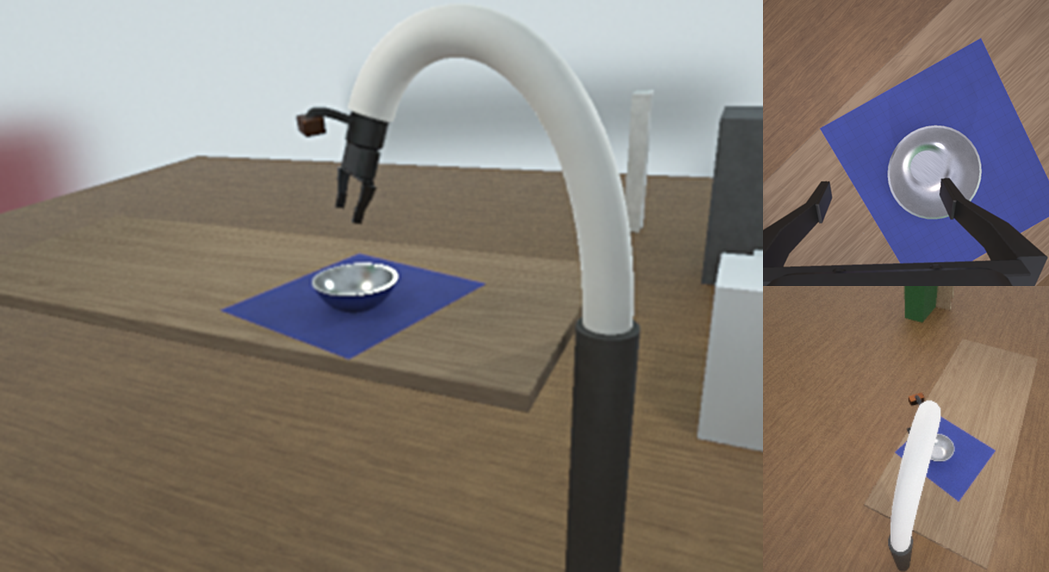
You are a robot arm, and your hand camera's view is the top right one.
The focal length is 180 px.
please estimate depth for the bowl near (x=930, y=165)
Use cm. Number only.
31.8
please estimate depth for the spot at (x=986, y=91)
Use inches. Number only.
12.9
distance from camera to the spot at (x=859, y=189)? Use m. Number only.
0.305
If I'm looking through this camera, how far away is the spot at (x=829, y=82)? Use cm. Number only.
101.3
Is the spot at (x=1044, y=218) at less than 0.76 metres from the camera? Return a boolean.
True
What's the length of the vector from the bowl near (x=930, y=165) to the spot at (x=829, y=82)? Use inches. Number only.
37.1
